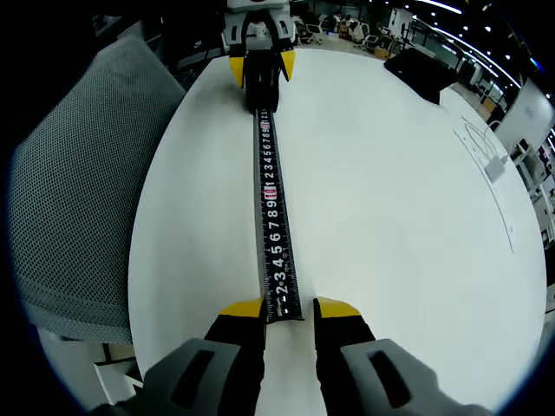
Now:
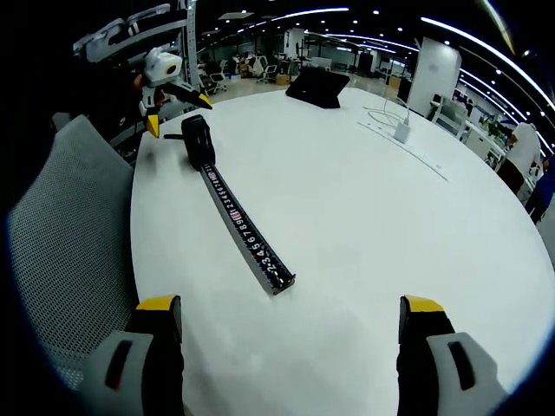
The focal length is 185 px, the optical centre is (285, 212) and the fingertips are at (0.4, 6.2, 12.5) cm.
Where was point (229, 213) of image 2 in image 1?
[263, 186]
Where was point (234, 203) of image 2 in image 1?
[276, 173]
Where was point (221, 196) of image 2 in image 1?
[264, 157]
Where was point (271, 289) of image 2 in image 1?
[269, 312]
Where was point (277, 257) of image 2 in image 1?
[296, 281]
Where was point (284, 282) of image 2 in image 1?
[288, 315]
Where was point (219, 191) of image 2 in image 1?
[265, 150]
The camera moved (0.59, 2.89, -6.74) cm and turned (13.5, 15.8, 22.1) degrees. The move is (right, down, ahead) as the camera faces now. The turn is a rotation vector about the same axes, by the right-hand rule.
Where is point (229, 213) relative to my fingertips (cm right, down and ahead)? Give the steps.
Match in image 1: (263, 186)
Lens distortion: small
Corrected for the turn = (263, 186) rotated by (-13.5, -15.8, -22.1) degrees = (209, 250)
Shift in y = 250 - 213 = 37 px
Pixels from centre = 250 - 212 = 38 px
Depth = (focal length · move down - pixels from centre · move ahead) / shift = (185 · 2.89 - 38 · (-6.74)) / 37 = (534.65 - (-256.12)) / 37 = 790.77 / 37 = 21.4 cm
Right of the camera ≈ -6.7 cm
Down from the camera ≈ 0.1 cm
From the fingertips = (right, down, depth) - fingertips = (-6.7, 0.1, 21.4) - (0.4, 6.2, 12.5) = (-7.1, -6.1, 8.9) cm
Between the fingers? no
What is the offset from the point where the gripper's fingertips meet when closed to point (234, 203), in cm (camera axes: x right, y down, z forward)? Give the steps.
Match in image 1: (276, 173)
Lens distortion: small
Corrected for the turn = (276, 173) rotated by (-13.5, -15.8, -22.1) degrees = (218, 232)
Shift in y = 232 - 203 = 29 px
Pixels from centre = 232 - 212 = 20 px
Depth = (focal length · move down - pixels from centre · move ahead) / shift = (185 · 2.89 - 20 · (-6.74)) / 29 = (534.65 - (-134.8)) / 29 = 669.45 / 29 = 23.1 cm
Right of the camera ≈ -6.5 cm
Down from the camera ≈ -1.2 cm
From the fingertips = (right, down, depth) - fingertips = (-6.5, -1.2, 23.1) - (0.4, 6.2, 12.5) = (-6.9, -7.4, 10.6) cm
Between the fingers? no
